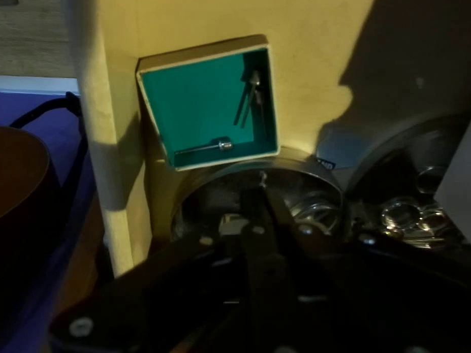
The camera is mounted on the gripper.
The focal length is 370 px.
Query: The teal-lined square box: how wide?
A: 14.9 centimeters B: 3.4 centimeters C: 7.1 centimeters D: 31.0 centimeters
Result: C
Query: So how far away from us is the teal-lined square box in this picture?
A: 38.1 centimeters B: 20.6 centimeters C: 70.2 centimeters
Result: B
